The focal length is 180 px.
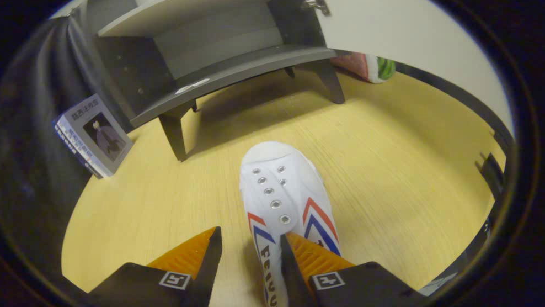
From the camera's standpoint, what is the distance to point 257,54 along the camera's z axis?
0.349m

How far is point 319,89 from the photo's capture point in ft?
1.351

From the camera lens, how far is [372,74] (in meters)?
0.368

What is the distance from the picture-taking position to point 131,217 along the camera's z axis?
235mm

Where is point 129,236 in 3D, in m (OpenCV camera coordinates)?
(-0.240, 0.161, 0.205)

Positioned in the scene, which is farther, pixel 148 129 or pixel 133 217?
pixel 148 129

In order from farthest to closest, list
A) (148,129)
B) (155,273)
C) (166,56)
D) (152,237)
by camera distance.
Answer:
1. (148,129)
2. (166,56)
3. (152,237)
4. (155,273)

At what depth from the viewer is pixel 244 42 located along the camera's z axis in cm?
42.2

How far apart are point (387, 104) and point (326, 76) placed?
150 mm

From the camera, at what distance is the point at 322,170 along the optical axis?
23.6 cm

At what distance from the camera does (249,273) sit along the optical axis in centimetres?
15.2

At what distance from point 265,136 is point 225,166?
9.1 centimetres

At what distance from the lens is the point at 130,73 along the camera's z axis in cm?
20.9

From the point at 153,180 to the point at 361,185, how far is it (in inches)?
14.25

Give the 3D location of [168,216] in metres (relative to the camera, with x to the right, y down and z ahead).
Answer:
(-0.157, 0.110, 0.227)

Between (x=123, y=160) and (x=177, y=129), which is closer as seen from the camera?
(x=177, y=129)

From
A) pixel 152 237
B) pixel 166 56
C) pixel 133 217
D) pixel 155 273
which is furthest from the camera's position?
pixel 166 56

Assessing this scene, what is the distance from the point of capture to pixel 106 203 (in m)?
0.278

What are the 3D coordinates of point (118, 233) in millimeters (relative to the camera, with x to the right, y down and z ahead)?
(-281, 170, 209)

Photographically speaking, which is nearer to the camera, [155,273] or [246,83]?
[155,273]

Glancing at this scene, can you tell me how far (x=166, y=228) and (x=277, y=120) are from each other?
0.292 metres

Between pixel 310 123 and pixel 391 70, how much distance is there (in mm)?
335

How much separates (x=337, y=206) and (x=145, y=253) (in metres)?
0.282
